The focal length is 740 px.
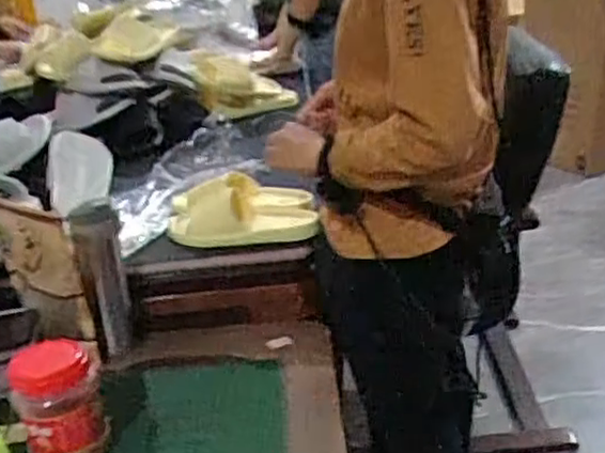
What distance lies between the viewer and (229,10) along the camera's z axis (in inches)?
108.61

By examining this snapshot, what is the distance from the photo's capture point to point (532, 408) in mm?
2058

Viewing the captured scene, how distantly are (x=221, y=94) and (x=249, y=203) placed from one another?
2.321 feet

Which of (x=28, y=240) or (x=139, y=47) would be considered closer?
(x=28, y=240)

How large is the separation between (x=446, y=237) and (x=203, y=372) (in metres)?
0.396

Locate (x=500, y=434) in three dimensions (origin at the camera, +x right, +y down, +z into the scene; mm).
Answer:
(536, 561, 1946)

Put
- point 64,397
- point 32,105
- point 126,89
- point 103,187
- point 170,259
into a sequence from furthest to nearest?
point 32,105 → point 126,89 → point 103,187 → point 170,259 → point 64,397

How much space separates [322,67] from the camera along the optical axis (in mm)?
2809

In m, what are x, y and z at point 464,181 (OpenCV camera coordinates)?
(0.230, -0.064, 1.053)

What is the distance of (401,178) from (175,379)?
1.364 ft

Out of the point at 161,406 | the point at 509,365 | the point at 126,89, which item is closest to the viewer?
the point at 161,406

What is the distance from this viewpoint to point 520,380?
215.4 cm

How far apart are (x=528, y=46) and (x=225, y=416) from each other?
1.005 metres

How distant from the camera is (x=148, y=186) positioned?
1.400 meters

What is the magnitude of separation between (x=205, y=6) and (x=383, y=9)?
2058mm

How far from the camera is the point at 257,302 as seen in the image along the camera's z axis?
3.871ft

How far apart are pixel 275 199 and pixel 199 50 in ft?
2.446

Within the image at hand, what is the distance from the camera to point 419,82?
0.989 m

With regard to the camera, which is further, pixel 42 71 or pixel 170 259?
pixel 42 71

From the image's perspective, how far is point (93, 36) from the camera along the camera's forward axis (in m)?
1.857

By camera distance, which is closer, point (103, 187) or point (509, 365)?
point (103, 187)

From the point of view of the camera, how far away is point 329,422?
946mm

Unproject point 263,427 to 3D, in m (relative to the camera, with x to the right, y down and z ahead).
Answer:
(-0.051, 0.264, 0.956)
